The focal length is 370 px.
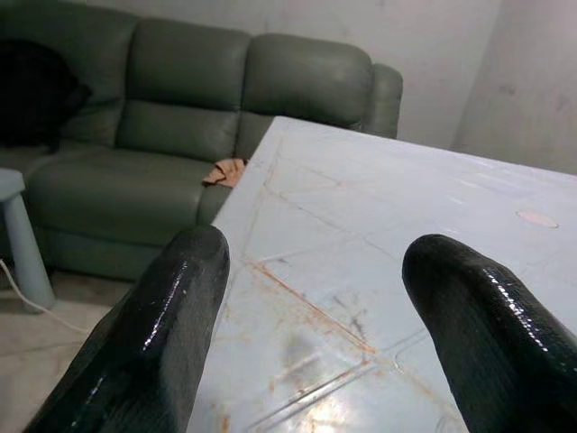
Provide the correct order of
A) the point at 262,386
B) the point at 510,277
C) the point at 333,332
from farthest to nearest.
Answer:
the point at 333,332
the point at 262,386
the point at 510,277

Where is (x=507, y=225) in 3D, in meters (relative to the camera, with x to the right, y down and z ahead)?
(0.274, 0.015, 0.468)

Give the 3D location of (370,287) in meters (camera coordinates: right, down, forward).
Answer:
(0.060, 0.056, 0.278)

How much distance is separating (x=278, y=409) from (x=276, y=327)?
56mm

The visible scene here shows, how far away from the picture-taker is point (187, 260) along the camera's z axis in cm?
7.9

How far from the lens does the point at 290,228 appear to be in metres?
0.347

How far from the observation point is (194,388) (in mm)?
78

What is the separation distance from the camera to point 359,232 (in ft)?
1.197

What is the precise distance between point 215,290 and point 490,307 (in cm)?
6.0

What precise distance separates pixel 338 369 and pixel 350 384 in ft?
0.035

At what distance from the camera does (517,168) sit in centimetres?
81.6

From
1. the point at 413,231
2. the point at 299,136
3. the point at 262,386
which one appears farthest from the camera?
the point at 299,136

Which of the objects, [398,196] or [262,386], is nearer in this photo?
[262,386]

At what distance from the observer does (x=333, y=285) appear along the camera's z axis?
27.2 cm

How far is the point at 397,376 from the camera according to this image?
0.659 feet

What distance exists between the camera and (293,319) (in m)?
0.229

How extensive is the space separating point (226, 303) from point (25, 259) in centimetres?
112.4

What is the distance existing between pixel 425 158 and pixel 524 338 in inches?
29.35

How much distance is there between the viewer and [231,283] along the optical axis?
25.1cm

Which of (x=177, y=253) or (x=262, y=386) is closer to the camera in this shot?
(x=177, y=253)

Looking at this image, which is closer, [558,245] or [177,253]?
[177,253]

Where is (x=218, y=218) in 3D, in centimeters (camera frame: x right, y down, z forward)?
(-6.7, 0.5, 33.9)

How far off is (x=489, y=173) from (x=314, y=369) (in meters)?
0.678
